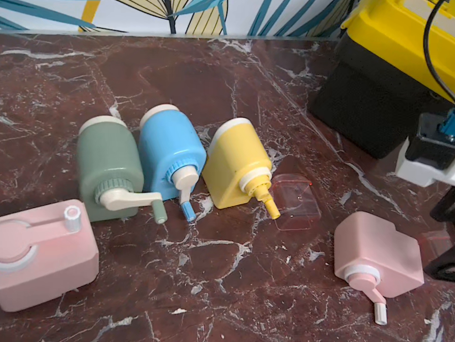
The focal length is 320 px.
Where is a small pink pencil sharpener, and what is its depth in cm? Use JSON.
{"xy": [37, 245], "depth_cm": 23.3}
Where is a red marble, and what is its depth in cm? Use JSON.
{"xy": [200, 329], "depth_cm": 30.3}
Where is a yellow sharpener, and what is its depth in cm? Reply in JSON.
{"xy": [238, 166], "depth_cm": 32.8}
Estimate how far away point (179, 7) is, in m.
0.557
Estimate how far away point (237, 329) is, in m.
0.312
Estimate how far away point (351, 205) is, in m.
0.448
